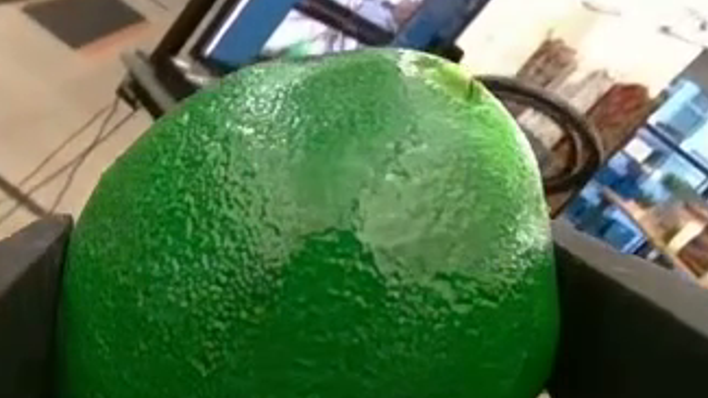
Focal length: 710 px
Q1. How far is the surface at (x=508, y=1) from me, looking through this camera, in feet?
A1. About 17.8 feet.

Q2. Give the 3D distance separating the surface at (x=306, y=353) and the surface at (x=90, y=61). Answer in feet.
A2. About 13.5 feet apart.

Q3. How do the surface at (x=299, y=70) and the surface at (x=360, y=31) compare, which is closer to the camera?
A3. The nearer one is the surface at (x=299, y=70).

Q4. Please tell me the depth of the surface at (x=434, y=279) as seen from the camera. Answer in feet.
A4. About 0.3 feet from the camera.

